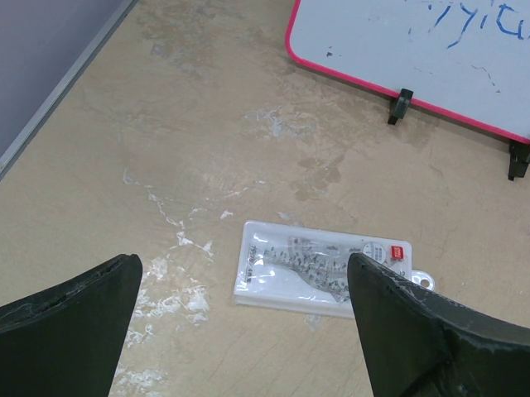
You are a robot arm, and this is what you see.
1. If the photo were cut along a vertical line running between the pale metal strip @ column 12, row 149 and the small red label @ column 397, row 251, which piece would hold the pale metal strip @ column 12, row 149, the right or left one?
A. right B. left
B. left
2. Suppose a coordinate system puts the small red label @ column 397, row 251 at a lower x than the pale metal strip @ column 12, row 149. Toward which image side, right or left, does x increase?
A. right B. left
B. left
